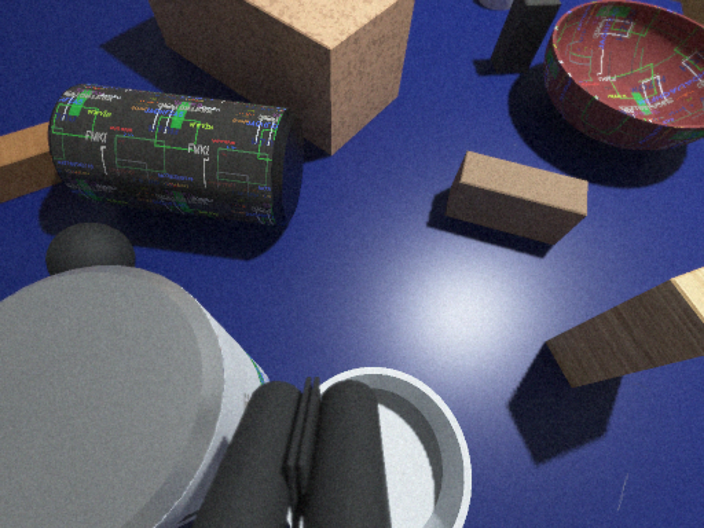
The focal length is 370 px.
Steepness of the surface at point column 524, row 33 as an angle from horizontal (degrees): 90
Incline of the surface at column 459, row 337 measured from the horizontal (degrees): 0
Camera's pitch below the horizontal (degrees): 64
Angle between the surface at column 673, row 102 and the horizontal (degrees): 39
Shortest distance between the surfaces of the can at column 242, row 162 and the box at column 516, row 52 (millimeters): 185
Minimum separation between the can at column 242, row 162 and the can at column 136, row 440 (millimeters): 68
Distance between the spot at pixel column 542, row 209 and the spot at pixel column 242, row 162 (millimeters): 168
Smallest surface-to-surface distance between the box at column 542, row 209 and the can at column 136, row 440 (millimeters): 148
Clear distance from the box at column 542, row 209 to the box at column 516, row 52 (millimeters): 127
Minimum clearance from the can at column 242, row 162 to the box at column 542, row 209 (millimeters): 96
